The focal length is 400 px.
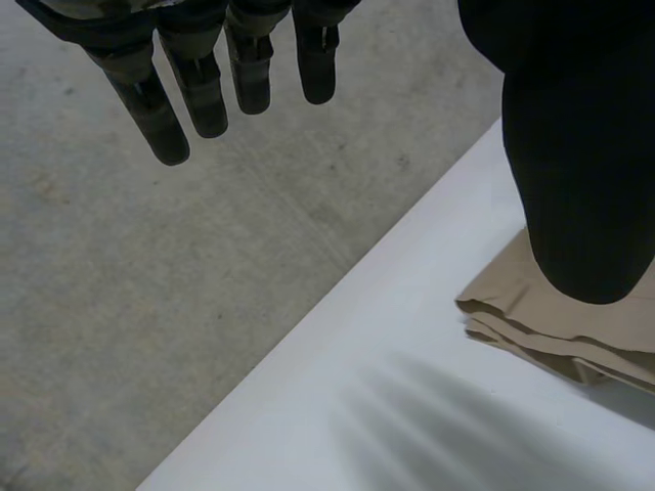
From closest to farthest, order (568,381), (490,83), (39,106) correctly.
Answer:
(568,381) < (39,106) < (490,83)

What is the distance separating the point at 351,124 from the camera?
709 millimetres

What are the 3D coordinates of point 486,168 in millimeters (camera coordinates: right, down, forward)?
(240, -123, 609)

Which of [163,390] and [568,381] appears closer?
[568,381]

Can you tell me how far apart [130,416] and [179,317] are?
16.3 centimetres

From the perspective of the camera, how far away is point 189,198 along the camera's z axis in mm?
626

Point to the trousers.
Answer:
[553, 327]

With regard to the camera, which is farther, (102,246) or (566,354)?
(102,246)

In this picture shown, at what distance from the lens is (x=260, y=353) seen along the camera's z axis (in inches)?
25.95

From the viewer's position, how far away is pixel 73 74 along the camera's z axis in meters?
0.576

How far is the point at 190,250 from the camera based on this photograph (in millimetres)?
627

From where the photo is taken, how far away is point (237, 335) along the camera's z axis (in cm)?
64.9

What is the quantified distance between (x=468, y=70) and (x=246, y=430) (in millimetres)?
744

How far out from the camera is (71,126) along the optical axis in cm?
57.6

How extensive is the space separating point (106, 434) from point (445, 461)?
1.803 ft

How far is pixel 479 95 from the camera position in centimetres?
79.2

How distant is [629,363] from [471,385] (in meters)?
0.097

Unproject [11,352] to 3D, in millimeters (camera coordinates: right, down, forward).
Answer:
(-441, 144, 554)
